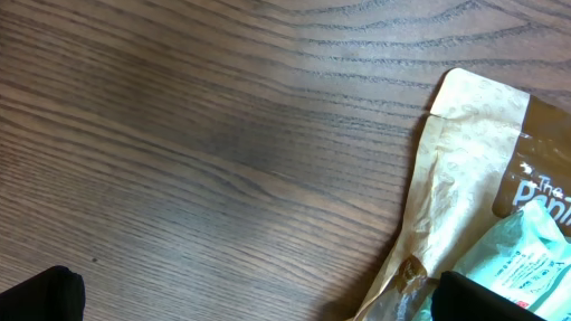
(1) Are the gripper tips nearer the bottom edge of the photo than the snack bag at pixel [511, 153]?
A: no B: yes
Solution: B
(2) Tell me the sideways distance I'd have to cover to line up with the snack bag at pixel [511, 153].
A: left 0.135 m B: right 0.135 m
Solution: B
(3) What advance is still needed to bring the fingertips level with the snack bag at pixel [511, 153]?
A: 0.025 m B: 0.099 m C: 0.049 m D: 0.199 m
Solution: B
